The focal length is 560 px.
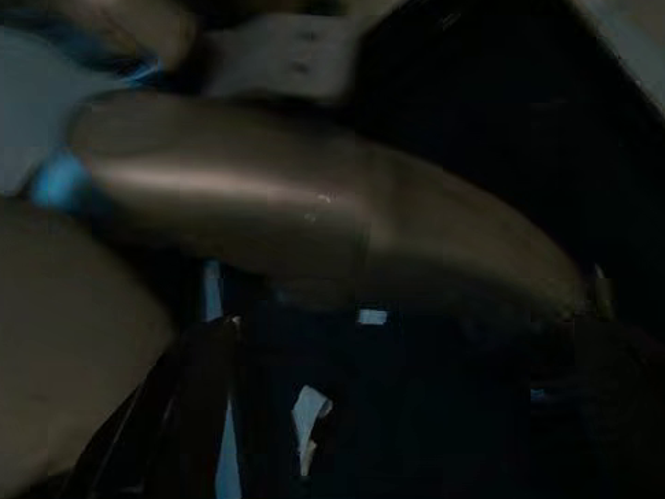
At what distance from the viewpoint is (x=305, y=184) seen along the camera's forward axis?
272mm

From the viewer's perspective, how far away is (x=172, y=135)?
27.4 cm

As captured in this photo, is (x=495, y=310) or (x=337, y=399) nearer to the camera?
(x=495, y=310)

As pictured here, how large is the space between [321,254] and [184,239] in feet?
0.23

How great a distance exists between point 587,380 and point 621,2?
1064 millimetres

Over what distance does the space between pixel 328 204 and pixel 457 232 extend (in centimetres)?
7.7

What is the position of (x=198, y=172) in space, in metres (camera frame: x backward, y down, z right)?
(-0.268, -0.037, -0.064)

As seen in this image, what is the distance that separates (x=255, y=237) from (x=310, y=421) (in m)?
0.56

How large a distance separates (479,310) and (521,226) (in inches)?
2.26

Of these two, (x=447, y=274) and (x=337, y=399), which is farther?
(x=337, y=399)

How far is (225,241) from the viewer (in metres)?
0.28

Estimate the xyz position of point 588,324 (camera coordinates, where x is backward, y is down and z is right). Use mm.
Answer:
(-100, 14, 47)

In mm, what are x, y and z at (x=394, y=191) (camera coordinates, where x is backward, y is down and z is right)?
(-288, -30, 32)

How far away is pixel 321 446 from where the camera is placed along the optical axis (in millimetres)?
758

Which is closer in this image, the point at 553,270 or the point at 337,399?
the point at 553,270

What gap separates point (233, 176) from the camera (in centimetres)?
26.9

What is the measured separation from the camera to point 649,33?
892mm

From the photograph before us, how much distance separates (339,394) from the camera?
0.77m

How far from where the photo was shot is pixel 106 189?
0.26m

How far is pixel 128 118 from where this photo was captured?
0.904 ft

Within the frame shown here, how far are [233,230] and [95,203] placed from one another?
0.07 meters
